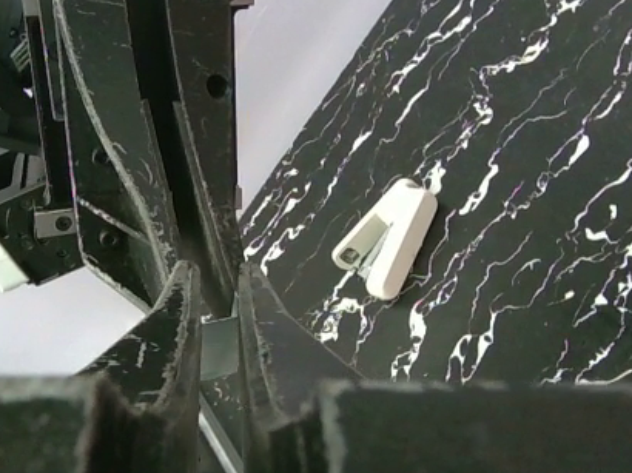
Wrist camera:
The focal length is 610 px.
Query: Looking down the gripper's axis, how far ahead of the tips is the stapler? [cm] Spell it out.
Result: twenty-four centimetres
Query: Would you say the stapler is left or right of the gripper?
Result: right
